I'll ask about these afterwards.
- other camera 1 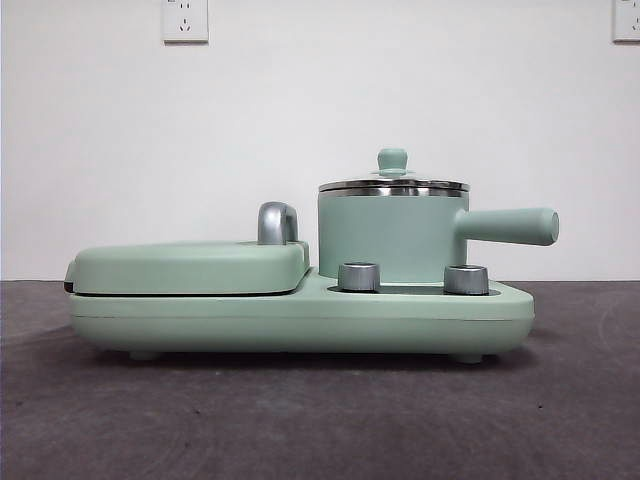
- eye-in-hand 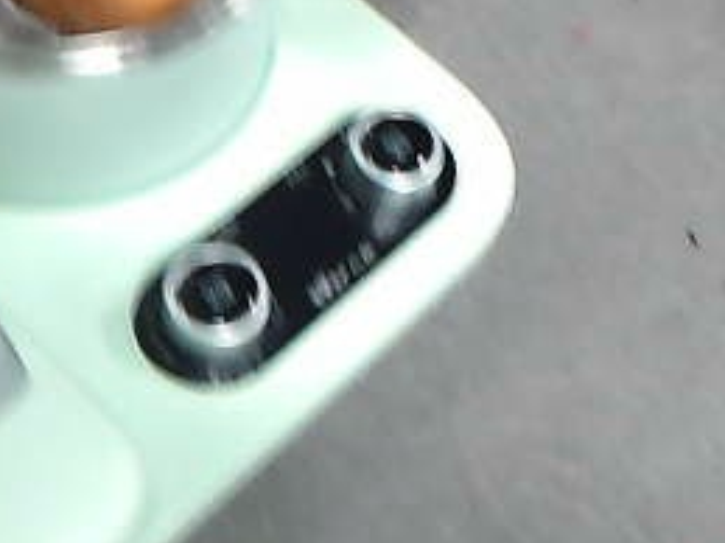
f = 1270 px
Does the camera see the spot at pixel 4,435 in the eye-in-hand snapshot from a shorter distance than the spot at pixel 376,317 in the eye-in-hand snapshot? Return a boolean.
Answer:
True
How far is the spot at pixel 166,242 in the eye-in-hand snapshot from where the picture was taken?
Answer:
42.4 cm
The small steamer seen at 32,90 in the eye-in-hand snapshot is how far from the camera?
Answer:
35.8 cm
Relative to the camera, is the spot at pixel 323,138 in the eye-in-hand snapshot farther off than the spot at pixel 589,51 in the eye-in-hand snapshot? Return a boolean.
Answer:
False
